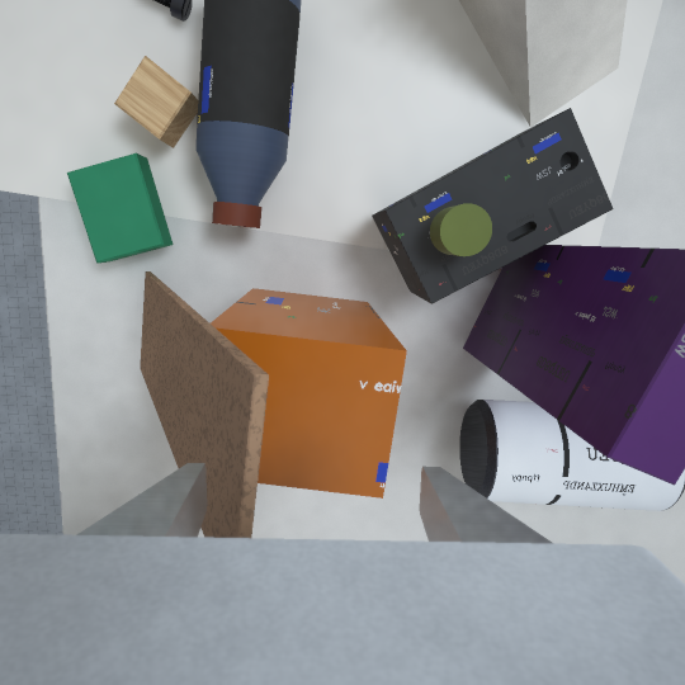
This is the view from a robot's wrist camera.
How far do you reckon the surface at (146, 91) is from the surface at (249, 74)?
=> 2.6 inches
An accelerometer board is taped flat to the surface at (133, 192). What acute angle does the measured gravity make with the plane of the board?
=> 90 degrees
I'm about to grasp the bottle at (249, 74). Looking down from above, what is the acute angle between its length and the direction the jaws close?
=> 84 degrees
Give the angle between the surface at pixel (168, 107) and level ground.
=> 1 degree
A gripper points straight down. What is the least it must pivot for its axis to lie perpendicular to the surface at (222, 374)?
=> 66 degrees
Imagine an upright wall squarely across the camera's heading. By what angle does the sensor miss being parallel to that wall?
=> 78 degrees
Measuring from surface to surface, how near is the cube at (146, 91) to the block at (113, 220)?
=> 0.6 inches
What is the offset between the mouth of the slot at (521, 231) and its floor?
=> 0.3 inches
